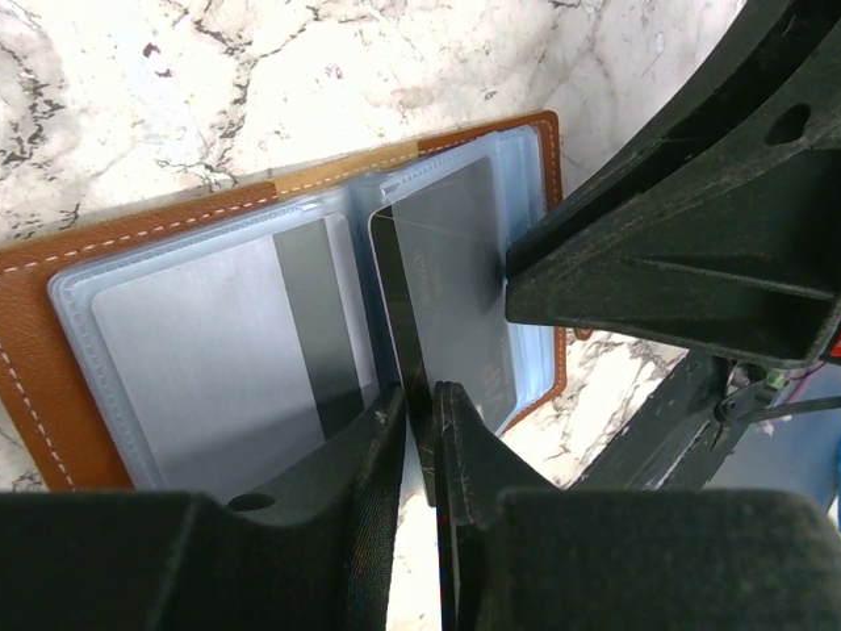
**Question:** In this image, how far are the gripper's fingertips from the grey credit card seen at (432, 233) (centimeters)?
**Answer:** It's 4.1 cm.

